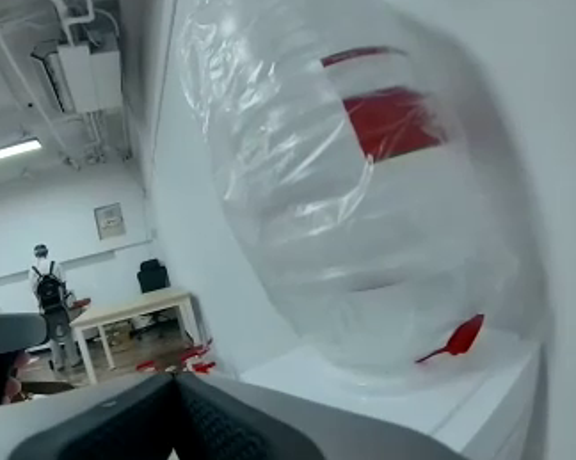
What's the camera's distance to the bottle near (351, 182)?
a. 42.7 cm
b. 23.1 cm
b
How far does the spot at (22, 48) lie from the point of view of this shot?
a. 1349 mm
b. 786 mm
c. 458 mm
a
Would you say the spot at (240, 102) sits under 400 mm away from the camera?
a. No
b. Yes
b
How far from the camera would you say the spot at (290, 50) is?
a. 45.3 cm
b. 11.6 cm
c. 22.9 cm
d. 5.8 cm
c
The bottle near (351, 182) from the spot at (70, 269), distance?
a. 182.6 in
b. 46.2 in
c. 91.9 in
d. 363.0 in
a
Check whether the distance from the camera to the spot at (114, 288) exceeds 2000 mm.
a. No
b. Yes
b
